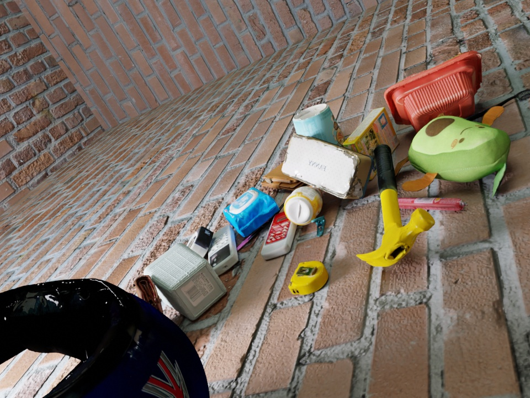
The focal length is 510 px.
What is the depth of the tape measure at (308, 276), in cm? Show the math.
Opposite edges: (291, 278), (328, 278)
Physical span across the view ≈ 5.6 cm
Apparent span = 328 − 291 = 37 px
Distance from the camera = focal length × physical span ÷ apparent span = 510 × 5.6 ÷ 37 = 77.2 cm
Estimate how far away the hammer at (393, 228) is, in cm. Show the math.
Opposite edges: (388, 146), (369, 264)
Physical span across the view ≈ 18.6 cm
Apparent span = √((388 − 369)² + (264 − 146)²) = 120 px
Distance from the camera = focal length × physical span ÷ apparent span = 510 × 18.6 ÷ 120 = 79.0 cm
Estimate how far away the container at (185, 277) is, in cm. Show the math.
Opposite edges: (164, 252), (208, 309)
Physical span across the view ≈ 12.3 cm
Apparent span = √((208 − 164)² + (309 − 252)²) = 72 px
Distance from the camera = focal length × physical span ÷ apparent span = 510 × 12.3 ÷ 72 = 87.1 cm
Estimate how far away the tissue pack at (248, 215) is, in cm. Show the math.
Opposite edges: (231, 225), (270, 196)
Physical span across the view ≈ 9.9 cm
Apparent span = √((270 − 231)² + (225 − 196)²) = 49 px
Distance from the camera = focal length × physical span ÷ apparent span = 510 × 9.9 ÷ 49 = 103.0 cm
